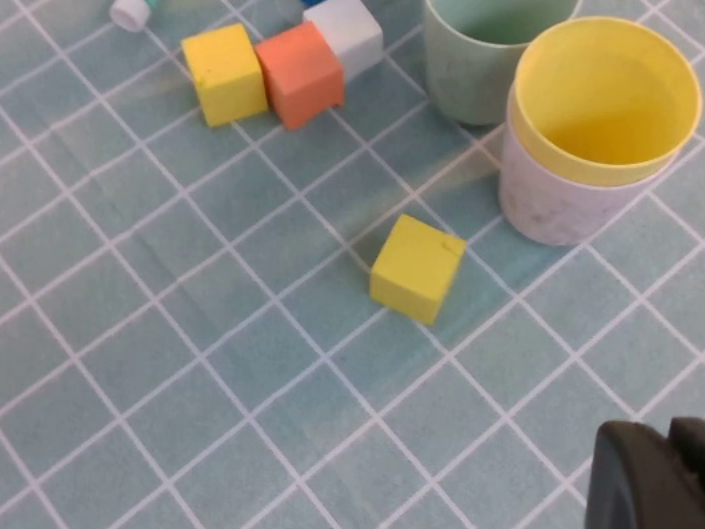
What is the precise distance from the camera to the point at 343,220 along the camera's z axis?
0.428 metres

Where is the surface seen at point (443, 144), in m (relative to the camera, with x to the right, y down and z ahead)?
(0.050, -0.066, 0.446)

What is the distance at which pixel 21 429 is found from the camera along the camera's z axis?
0.385m

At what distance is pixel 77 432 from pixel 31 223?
0.116 metres

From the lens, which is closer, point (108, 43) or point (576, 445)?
point (576, 445)

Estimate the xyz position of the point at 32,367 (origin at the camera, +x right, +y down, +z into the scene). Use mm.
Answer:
(-156, 50, 397)

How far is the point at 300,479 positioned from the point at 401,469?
0.047 m

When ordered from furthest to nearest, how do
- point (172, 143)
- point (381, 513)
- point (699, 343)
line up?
1. point (172, 143)
2. point (699, 343)
3. point (381, 513)

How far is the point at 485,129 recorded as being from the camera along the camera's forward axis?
1.476 feet

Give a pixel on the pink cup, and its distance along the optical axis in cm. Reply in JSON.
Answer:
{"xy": [548, 207], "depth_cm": 37.0}

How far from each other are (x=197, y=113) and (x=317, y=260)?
0.368 feet

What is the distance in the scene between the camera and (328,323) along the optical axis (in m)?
0.405

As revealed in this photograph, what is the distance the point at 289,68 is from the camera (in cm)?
42.2

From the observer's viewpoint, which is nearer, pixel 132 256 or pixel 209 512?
pixel 209 512

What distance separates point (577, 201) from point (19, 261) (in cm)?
27.8

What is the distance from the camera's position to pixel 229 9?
1.585ft

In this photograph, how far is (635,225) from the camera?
427 millimetres

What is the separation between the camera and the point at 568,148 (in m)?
0.423
